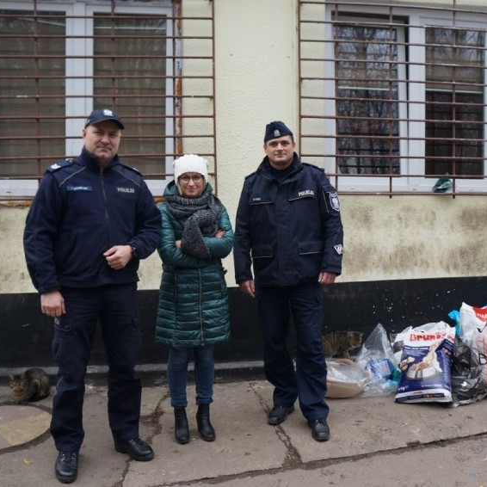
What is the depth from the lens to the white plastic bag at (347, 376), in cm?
415.2
